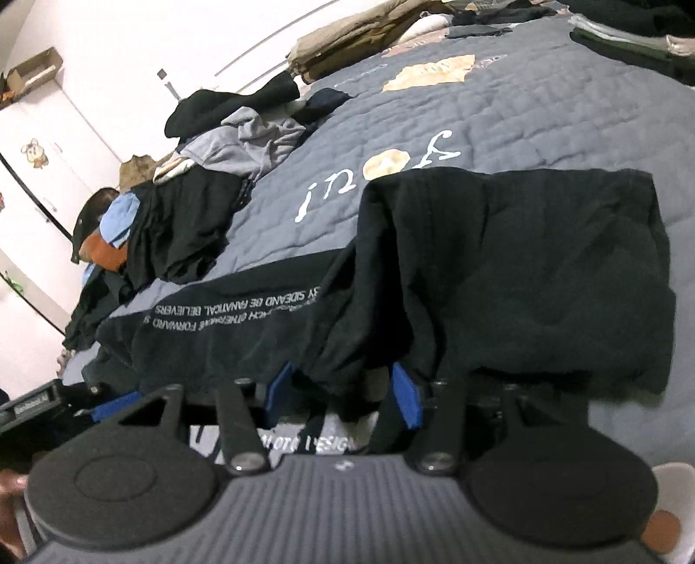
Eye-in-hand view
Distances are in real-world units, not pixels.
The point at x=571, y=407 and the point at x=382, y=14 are 1371 millimetres apart.
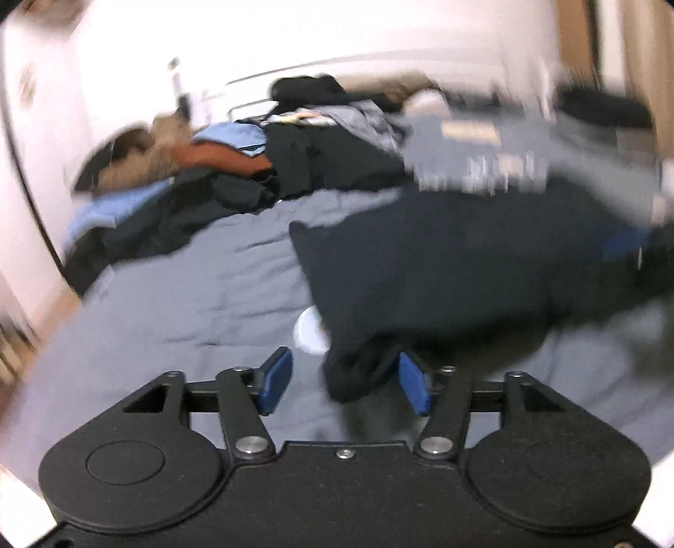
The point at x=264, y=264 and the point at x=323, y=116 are 453 millimetres apart.
